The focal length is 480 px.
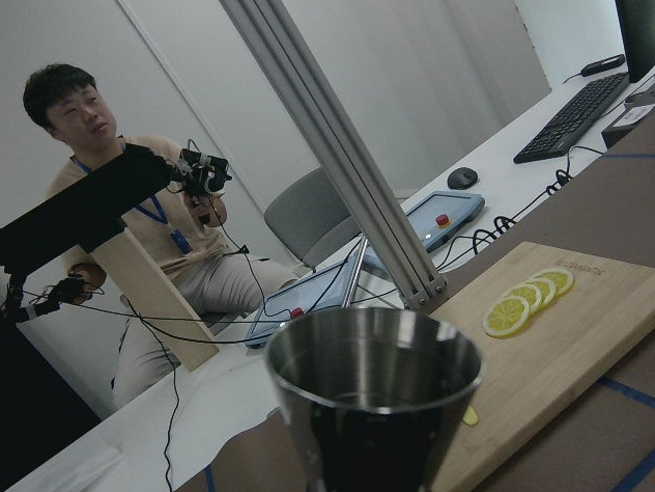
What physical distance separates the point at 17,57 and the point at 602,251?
8.068 feet

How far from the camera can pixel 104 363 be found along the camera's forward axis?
2419 mm

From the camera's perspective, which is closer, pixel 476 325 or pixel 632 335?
pixel 632 335

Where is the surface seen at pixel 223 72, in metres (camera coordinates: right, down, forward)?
(-0.532, -0.887, 2.466)

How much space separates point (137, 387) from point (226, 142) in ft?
4.910

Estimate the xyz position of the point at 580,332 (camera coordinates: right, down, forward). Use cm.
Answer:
(25.7, 8.8, 48.9)

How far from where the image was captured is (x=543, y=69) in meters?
2.294

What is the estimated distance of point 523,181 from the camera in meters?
1.154

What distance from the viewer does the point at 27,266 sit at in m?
1.104

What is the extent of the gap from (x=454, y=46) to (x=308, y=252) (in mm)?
1490

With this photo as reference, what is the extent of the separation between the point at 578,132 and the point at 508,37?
1471 mm

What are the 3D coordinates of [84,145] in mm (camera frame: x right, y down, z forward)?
(-789, -325, 1564)

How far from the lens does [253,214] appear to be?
2.645 m

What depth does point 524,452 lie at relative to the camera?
427 mm

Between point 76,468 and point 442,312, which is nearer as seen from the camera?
point 442,312

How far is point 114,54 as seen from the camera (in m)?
2.274

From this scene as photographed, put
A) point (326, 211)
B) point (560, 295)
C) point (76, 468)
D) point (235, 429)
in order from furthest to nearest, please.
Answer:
point (326, 211), point (76, 468), point (235, 429), point (560, 295)

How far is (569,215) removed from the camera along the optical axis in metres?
0.718

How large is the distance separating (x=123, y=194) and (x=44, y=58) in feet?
4.898

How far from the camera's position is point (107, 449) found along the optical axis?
42.72 inches

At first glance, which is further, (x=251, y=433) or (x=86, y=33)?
(x=86, y=33)

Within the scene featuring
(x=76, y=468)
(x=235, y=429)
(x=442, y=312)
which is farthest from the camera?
(x=76, y=468)

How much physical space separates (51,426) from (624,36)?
2.596 m
